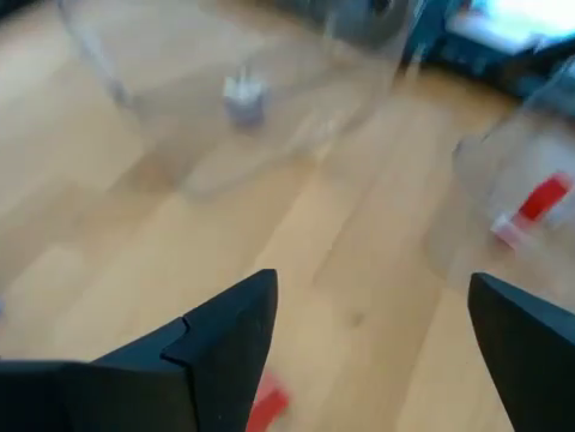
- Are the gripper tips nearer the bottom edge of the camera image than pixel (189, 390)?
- no
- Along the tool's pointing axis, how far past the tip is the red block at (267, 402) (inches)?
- 3.1 inches
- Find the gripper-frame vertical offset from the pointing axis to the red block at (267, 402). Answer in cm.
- 12.1 centimetres down
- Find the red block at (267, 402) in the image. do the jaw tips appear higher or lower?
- higher
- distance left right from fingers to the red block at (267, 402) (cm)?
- 5.0 centimetres to the left
